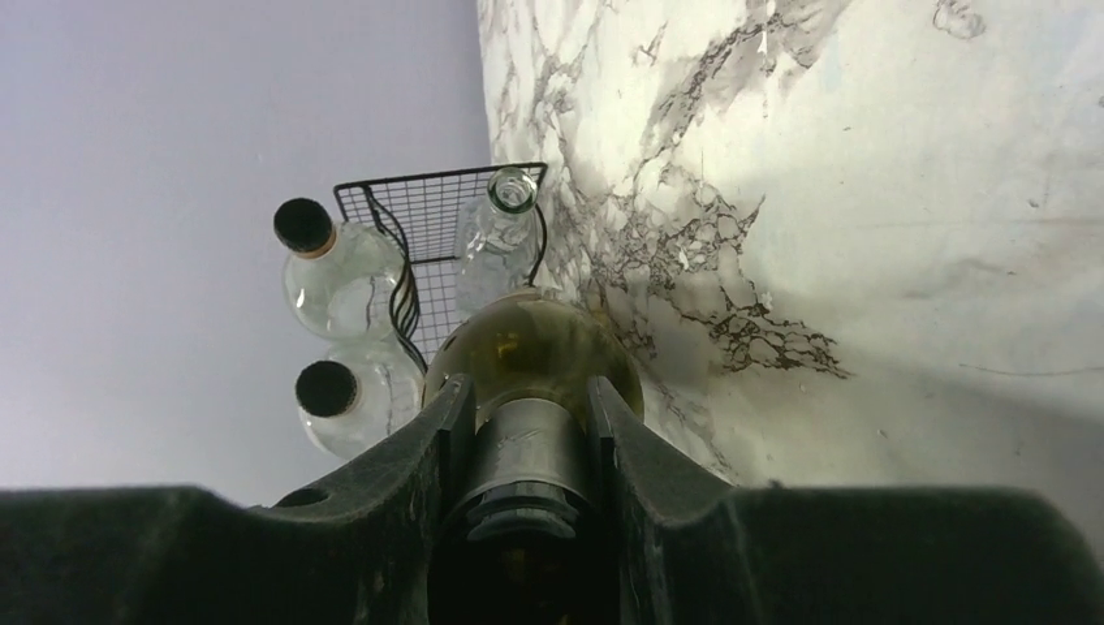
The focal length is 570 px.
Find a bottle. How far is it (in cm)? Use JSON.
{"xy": [343, 267], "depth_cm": 40.4}
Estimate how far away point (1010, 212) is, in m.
0.102
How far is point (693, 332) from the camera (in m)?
0.229
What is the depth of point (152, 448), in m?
0.655
